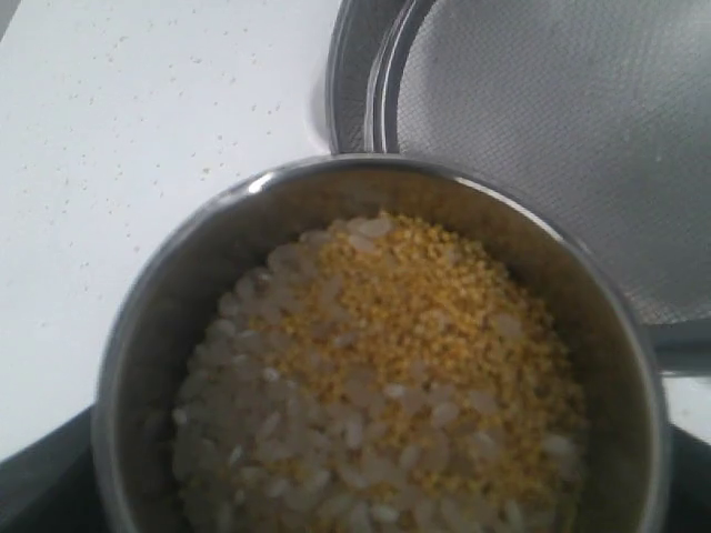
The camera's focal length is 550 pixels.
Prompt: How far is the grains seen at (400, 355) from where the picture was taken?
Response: approx. 8.0 cm

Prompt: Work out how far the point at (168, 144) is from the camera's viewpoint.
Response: approx. 33.7 cm

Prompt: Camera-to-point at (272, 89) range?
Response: approx. 30.2 cm

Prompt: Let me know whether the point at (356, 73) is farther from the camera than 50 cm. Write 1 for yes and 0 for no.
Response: 0

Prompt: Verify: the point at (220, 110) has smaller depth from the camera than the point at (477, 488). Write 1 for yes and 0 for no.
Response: 0

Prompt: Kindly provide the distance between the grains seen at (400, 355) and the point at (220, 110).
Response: approx. 27.0 cm

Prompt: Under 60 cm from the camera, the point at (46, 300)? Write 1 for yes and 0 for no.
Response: 1

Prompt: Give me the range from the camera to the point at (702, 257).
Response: approx. 19.4 cm

